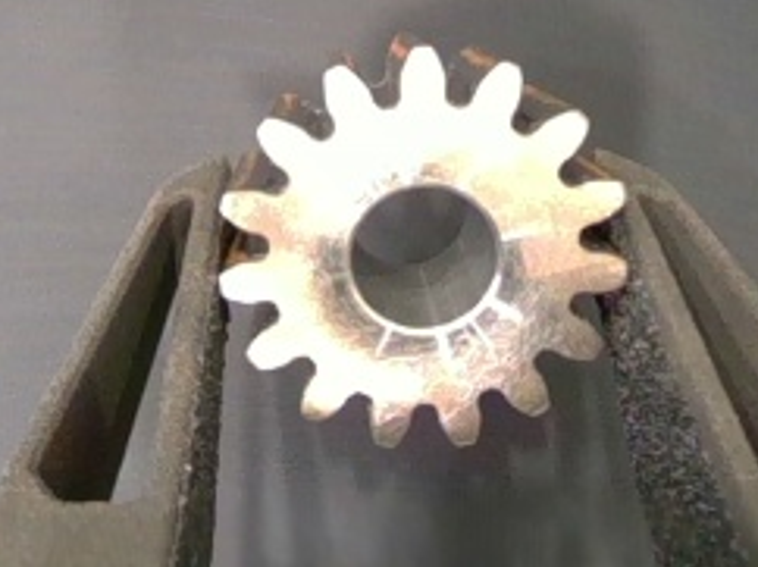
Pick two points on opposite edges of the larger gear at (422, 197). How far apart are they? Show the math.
Actual size ≈ 3.6 cm
Opposite edges: (422, 48), (422, 402)
Apparent size = 402 − 48 = 354 px
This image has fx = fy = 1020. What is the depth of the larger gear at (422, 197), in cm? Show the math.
Depth = focal length × actual size ÷ apparent size = 1020 × 3.6 ÷ 354 = 10.4 cm
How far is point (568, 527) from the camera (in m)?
0.171
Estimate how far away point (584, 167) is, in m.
0.105
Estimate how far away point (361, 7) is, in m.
0.162
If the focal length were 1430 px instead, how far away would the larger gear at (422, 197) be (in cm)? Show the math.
Depth = focal length × actual size ÷ apparent size = 1430 × 3.6 ÷ 354 = 14.5 cm
